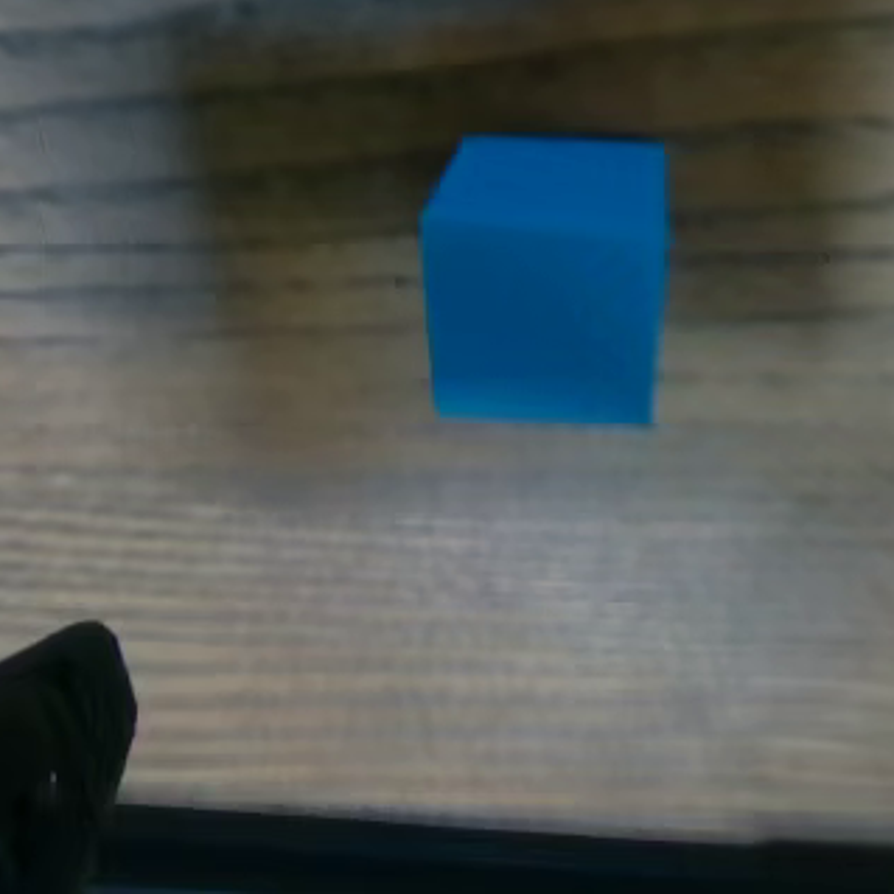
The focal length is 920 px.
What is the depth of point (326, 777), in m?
0.192
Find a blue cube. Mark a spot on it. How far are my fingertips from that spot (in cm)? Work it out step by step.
Where the fingertips would meet: at (573, 681), depth ≈ 9.9 cm
Blue cube: at (550, 278), depth ≈ 9.7 cm
Ahead = object depth − fingertip depth = 9.7 − 9.9 = -0.2 cm
Right of the fingertips ≈ -0.2 cm
Down from the fingertips ≈ -4.3 cm
Distance = √(ahead² + right² + down²) = √((-0.2)² + (-0.2)² + (-4.3)²) = 4.3 cm
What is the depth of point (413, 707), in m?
0.178
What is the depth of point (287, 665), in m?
0.173
